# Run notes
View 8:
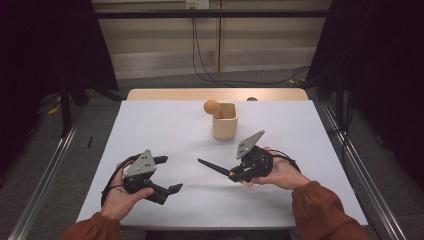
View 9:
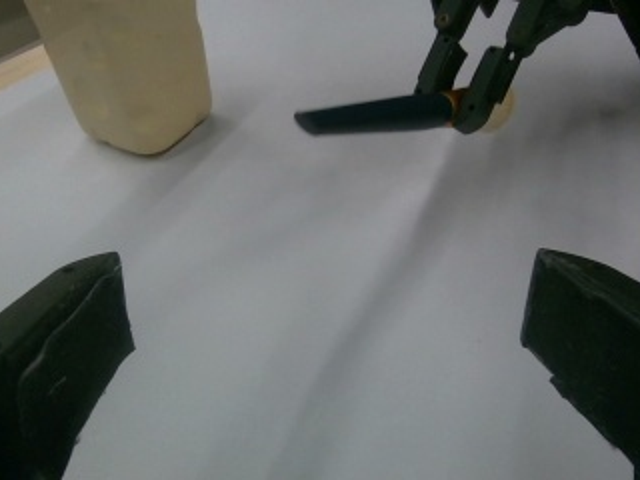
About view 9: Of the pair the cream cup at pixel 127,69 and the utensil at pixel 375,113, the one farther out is the cream cup.
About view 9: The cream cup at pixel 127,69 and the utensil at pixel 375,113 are 15.9 cm apart.
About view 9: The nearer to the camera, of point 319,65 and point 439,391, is point 439,391.
